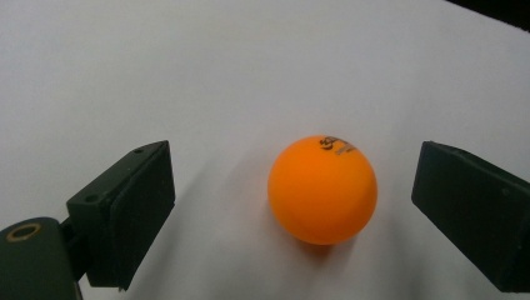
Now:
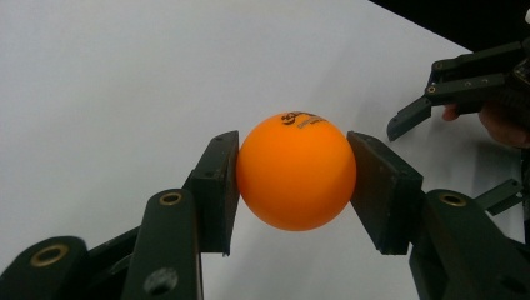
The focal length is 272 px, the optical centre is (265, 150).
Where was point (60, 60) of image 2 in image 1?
out of view
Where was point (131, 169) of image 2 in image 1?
out of view
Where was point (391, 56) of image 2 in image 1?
[501, 99]
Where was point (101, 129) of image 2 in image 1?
out of view
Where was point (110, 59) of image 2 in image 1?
out of view
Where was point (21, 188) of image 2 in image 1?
out of view
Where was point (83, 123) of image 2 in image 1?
out of view
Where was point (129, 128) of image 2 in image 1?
out of view
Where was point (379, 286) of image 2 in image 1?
out of view
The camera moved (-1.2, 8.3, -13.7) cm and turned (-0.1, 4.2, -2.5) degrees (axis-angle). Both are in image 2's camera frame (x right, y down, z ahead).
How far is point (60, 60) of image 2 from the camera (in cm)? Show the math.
Match in image 1: out of view, so can't triangulate
Estimated depth ≈ 22.2 cm
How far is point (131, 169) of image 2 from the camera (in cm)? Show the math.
Match in image 1: out of view, so can't triangulate
Estimated depth ≈ 19.0 cm
